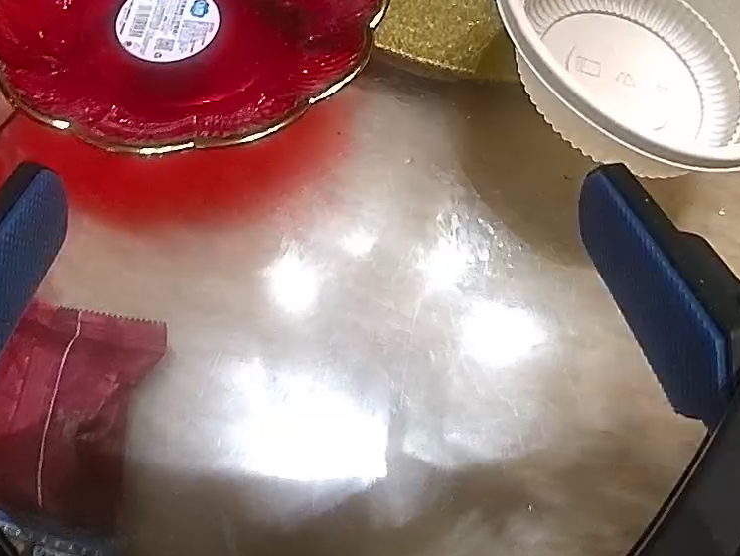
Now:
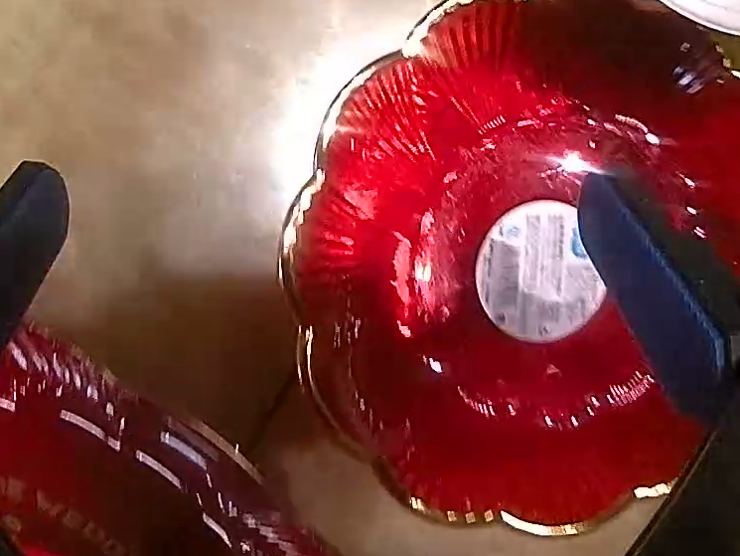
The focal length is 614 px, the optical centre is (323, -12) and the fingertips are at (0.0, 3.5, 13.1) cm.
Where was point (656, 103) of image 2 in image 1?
out of view
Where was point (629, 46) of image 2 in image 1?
out of view
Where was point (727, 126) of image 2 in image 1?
out of view
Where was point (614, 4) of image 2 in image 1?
out of view
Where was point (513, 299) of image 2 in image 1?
[139, 34]
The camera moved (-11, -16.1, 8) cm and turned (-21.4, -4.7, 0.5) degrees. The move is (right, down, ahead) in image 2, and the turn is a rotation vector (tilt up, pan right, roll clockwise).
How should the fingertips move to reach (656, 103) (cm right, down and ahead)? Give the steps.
Same point in image 1: out of view, so can't triangulate
Estimated depth ≈ 17.0 cm
Right of the camera ≈ 10.4 cm
Down from the camera ≈ 3.6 cm
From the fingertips = (right, down, depth) - fingertips = (10.4, 3.6, 17.0) - (0.0, 3.5, 13.1) = (10.4, 0.1, 3.9) cm
Is that point where the fingertips would close? no
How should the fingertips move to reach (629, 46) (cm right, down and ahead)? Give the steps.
Same point in image 1: out of view, so can't triangulate
Estimated depth ≈ 16.9 cm
Right of the camera ≈ 9.3 cm
Down from the camera ≈ 1.7 cm
From the fingertips = (right, down, depth) - fingertips = (9.3, 1.7, 16.9) - (0.0, 3.5, 13.1) = (9.3, -1.8, 3.8) cm
Is that point where the fingertips would close? no
